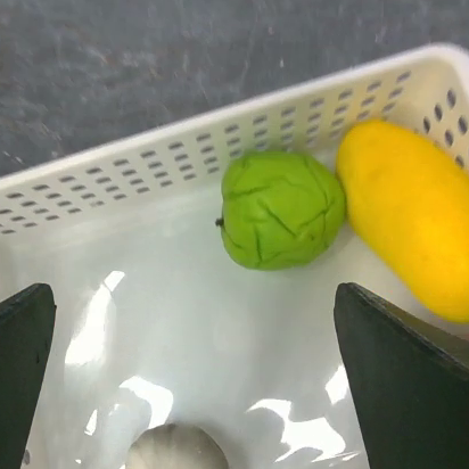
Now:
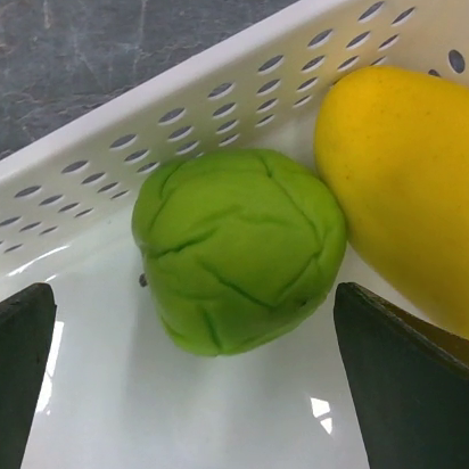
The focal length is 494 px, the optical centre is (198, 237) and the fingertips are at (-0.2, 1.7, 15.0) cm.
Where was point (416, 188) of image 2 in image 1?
[383, 182]
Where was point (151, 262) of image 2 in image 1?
[231, 201]
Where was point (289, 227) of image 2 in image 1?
[312, 193]
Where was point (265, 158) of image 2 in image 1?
[306, 157]
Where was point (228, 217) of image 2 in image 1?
[280, 180]
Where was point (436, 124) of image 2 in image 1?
[399, 151]
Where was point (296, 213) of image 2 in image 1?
[317, 187]
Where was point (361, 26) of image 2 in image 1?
[369, 94]
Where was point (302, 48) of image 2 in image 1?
[334, 99]
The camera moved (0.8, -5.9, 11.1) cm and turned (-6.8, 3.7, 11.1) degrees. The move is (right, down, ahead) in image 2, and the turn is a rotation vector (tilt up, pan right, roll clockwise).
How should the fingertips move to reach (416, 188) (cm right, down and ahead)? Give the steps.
Match in image 1: (383, 182)
Lens distortion: small
With the camera's turn undone = (383, 182) rotated by (6.8, -3.7, -11.1) degrees = (332, 92)
Shift in y = 92 - 188 = -96 px
Pixels from centre = 92 - 237 = -145 px
Depth = (focal length * move down - pixels from centre * move ahead) / shift = (494 * (-5.9) - (-145) * 11.1) / (-96) = (-2914.6 - (-1609.5)) / (-96) = -1305.1 / (-96) = 13.6 cm
Right of the camera = (x - centre x) * depth / focal length = (416 - 198) * 13.6 / 494 = 6.0 cm
Down from the camera = (y - centre y) * depth / focal length = (188 - 237) * 13.6 / 494 = -1.3 cm
From the fingertips = (right, down, depth) - fingertips = (6.0, -1.3, 13.6) - (-0.2, 1.7, 15.0) = (6.2, -3.0, -1.4) cm
Is that point where the fingertips would close? no
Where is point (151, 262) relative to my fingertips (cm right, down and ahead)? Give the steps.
Match in image 1: (231, 201)
Lens distortion: small
With the camera's turn undone = (231, 201) rotated by (6.8, -3.7, -11.1) degrees = (186, 139)
Shift in y = 139 - 262 = -123 px
Pixels from centre = 139 - 237 = -98 px
Depth = (focal length * move down - pixels from centre * move ahead) / shift = (494 * (-5.9) - (-98) * 11.1) / (-123) = (-2914.6 - (-1087.8)) / (-123) = -1826.8 / (-123) = 14.9 cm
Right of the camera = (x - centre x) * depth / focal length = (151 - 198) * 14.9 / 494 = -1.4 cm
Down from the camera = (y - centre y) * depth / focal length = (262 - 237) * 14.9 / 494 = 0.8 cm
From the fingertips = (right, down, depth) - fingertips = (-1.4, 0.8, 14.9) - (-0.2, 1.7, 15.0) = (-1.2, -0.9, -0.1) cm
Is that point where the fingertips would close? maybe
